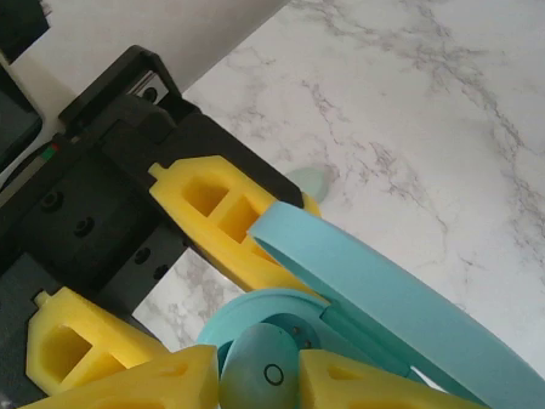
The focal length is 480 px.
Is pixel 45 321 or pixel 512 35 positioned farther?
pixel 512 35

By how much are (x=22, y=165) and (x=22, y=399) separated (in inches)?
2.53

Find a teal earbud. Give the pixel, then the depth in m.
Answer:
(262, 376), 0.089 m

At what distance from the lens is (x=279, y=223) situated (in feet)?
0.28

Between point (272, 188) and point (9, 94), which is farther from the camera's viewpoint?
point (272, 188)

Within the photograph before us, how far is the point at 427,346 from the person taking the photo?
69 mm

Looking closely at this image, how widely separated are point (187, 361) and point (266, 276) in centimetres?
3.8

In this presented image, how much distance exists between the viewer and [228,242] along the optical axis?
12.0 centimetres

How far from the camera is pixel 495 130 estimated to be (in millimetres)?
482

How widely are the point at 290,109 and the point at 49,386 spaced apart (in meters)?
0.53

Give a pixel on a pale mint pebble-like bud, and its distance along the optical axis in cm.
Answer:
(314, 180), 53.8 cm

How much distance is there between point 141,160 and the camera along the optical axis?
12.4 cm

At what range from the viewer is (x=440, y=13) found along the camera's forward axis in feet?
1.89

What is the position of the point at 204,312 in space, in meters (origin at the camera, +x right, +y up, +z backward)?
(-0.074, -0.116, -0.520)

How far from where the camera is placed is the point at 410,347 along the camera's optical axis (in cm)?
7.1

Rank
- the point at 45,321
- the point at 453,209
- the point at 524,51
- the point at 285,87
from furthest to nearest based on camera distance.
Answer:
the point at 285,87 → the point at 524,51 → the point at 453,209 → the point at 45,321

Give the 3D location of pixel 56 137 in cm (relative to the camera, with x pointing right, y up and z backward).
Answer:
(-6.1, 1.9, -13.3)

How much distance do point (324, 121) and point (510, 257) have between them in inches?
9.92

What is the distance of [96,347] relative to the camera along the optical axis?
11.0 cm
